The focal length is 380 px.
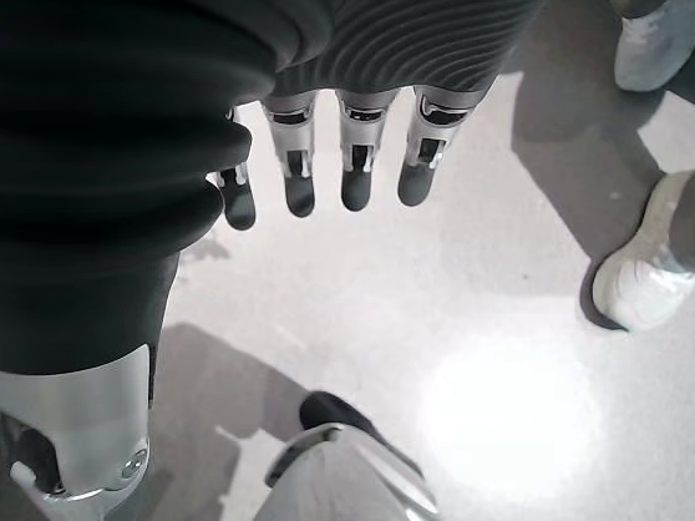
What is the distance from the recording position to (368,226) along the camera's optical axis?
2.073ft

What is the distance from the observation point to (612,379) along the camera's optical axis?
0.567 metres

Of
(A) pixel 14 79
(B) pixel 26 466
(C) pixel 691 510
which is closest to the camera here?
(A) pixel 14 79

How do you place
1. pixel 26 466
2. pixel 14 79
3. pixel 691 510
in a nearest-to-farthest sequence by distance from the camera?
pixel 14 79 < pixel 26 466 < pixel 691 510

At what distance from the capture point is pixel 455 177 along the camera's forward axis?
0.643m

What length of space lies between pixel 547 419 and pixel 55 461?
24.72 inches

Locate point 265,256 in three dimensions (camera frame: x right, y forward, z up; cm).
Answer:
(-13.6, 62.7, 0.6)

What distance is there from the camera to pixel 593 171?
24.96 inches

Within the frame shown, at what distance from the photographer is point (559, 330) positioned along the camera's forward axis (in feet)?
1.918

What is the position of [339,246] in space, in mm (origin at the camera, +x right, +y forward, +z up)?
(-15, 626, 22)

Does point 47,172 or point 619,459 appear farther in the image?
point 619,459

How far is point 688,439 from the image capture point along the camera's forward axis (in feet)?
1.788

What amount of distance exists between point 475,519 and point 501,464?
0.267 ft

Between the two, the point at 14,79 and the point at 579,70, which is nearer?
the point at 14,79

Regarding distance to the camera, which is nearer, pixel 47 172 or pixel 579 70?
pixel 47 172

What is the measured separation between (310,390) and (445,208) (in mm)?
357

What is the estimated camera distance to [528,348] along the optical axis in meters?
0.581

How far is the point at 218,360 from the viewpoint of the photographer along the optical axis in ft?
1.948

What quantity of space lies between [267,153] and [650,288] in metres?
0.600

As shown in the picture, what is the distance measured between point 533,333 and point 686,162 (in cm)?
37.0

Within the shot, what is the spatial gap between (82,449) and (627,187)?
0.755 metres

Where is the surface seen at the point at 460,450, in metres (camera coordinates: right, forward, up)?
(0.159, 0.554, -0.271)

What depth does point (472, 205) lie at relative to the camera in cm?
63.2
